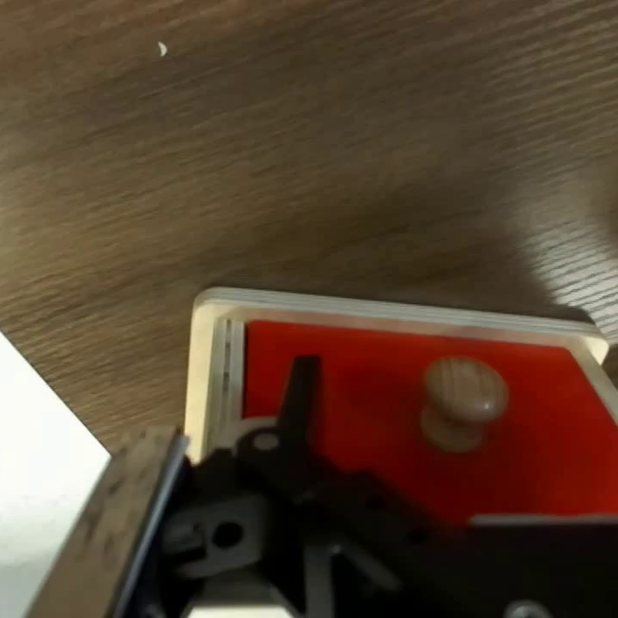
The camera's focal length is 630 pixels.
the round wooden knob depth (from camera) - 16.5 cm
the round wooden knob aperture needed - 2.1 cm
